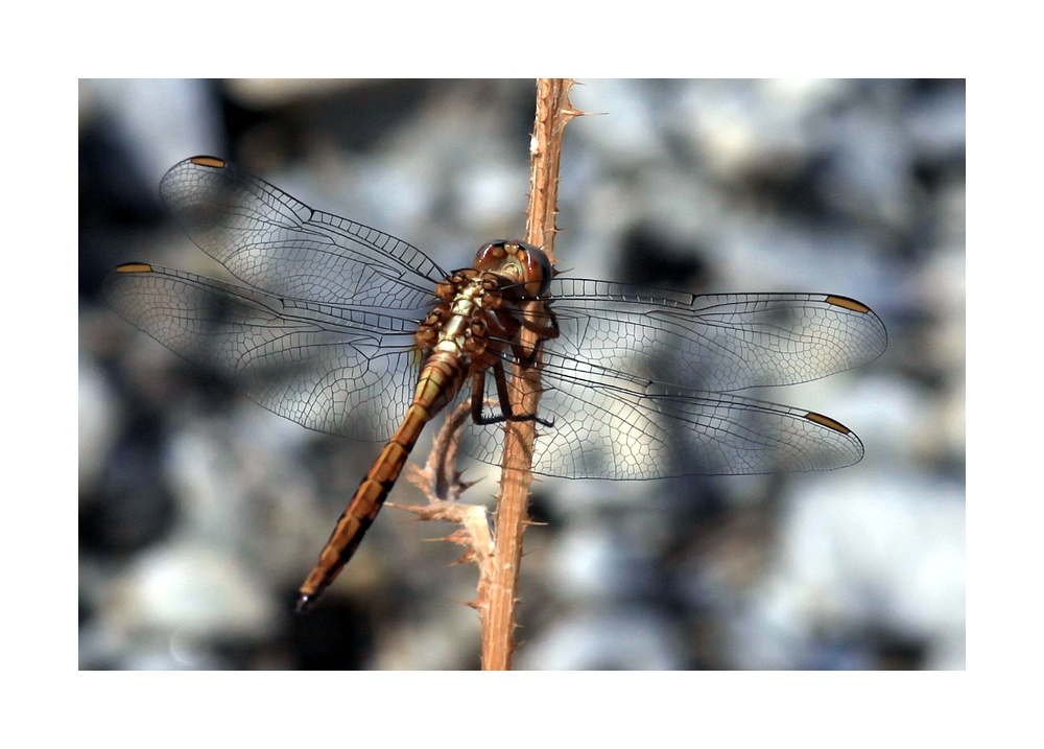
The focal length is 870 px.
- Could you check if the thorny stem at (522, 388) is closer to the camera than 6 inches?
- Yes.
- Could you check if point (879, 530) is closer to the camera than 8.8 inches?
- Yes.
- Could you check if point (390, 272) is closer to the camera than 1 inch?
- No.
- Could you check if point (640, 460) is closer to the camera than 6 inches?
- Yes.
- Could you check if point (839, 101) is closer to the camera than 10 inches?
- Yes.
